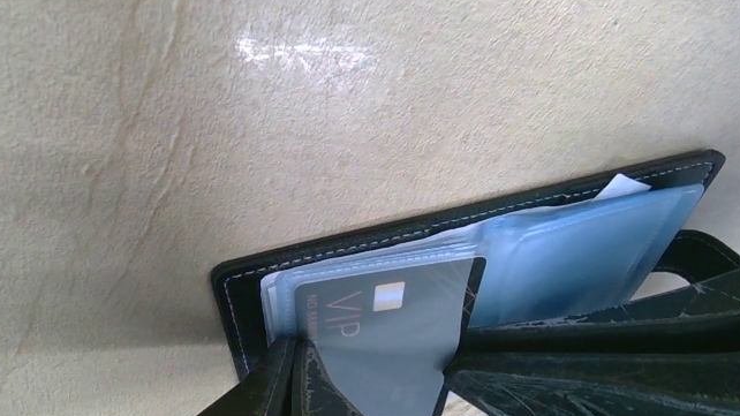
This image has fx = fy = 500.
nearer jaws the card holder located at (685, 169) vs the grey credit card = The grey credit card
